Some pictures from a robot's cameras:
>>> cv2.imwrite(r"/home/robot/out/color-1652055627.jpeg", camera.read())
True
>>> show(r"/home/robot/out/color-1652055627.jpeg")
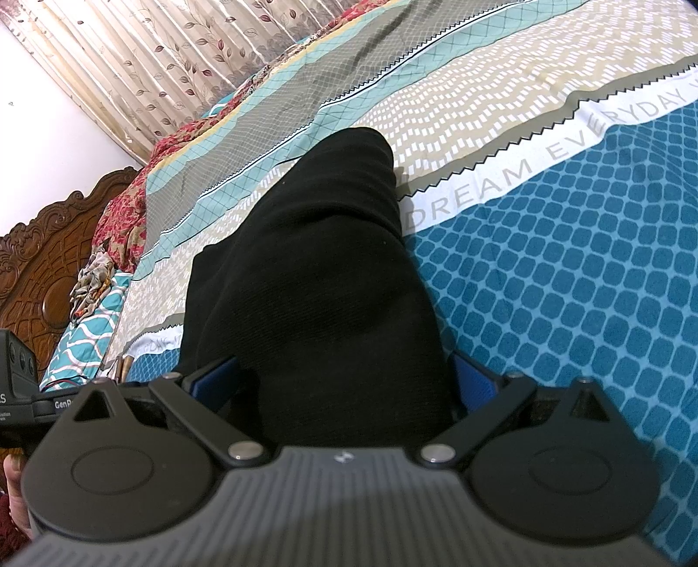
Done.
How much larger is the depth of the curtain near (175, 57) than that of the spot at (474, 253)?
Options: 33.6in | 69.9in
33.6in

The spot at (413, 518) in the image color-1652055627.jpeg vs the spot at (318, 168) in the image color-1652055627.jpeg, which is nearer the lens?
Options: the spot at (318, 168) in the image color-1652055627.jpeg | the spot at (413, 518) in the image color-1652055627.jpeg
the spot at (413, 518) in the image color-1652055627.jpeg

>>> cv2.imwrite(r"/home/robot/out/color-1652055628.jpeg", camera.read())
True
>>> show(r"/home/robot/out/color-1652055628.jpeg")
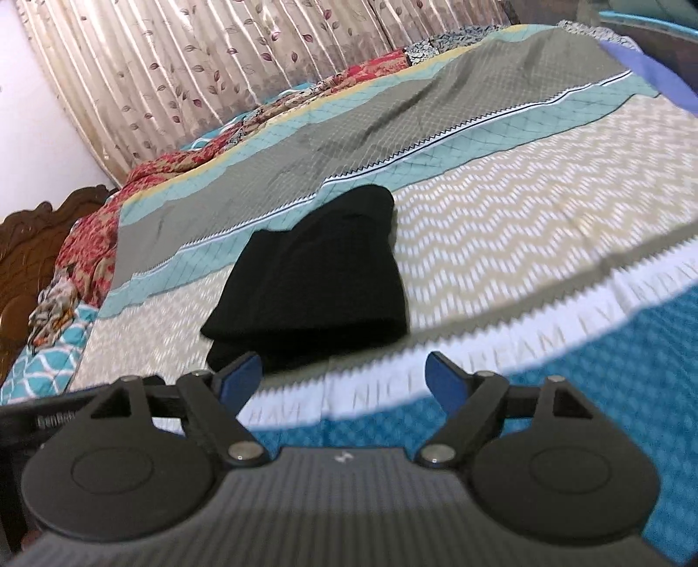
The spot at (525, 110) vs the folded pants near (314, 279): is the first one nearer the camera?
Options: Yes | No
No

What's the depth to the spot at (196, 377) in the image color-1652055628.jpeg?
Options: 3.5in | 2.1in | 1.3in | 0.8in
3.5in

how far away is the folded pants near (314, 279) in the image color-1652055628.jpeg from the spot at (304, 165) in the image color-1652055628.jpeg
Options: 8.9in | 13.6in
13.6in

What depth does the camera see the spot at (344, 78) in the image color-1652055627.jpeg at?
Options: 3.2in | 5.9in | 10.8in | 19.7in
19.7in

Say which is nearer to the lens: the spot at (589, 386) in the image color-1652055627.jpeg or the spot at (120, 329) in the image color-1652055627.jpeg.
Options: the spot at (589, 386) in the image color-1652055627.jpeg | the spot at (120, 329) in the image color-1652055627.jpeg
the spot at (589, 386) in the image color-1652055627.jpeg

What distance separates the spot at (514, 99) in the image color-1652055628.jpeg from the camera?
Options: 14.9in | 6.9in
14.9in

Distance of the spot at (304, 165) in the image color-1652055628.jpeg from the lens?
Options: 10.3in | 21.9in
21.9in

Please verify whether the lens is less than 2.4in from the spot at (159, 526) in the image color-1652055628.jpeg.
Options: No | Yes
Yes

